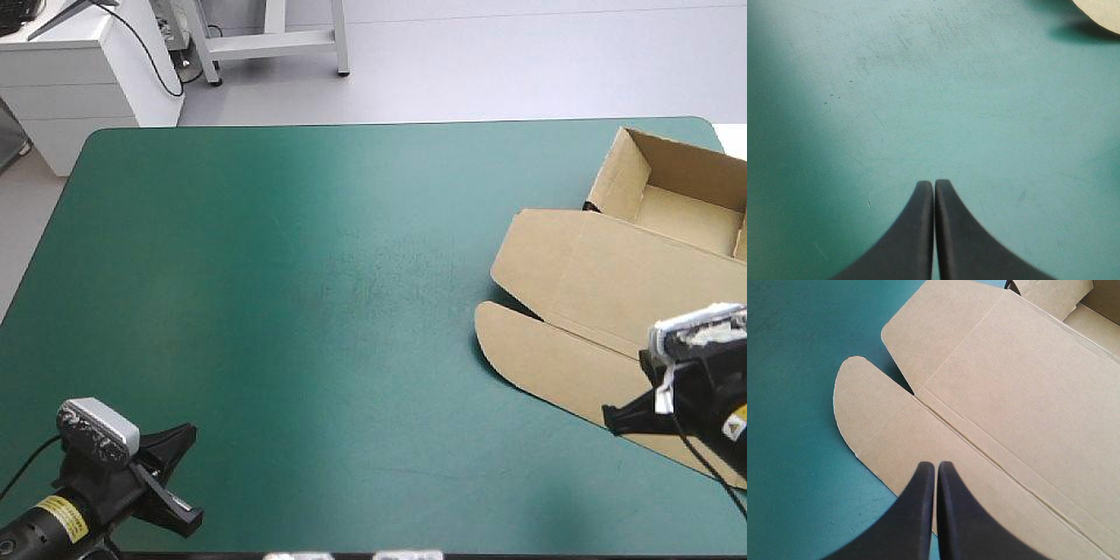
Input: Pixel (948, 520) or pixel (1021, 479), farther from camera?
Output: Pixel (1021, 479).
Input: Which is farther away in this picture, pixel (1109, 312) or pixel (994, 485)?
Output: Pixel (1109, 312).
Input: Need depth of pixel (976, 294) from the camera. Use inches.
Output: ~14.4 in.
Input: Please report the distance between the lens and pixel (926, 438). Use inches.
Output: ~13.4 in.
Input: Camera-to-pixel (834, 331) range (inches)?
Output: ~16.5 in.
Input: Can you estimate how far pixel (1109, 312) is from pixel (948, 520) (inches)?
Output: ~19.7 in.
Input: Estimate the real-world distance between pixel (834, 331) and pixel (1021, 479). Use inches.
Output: ~12.7 in.
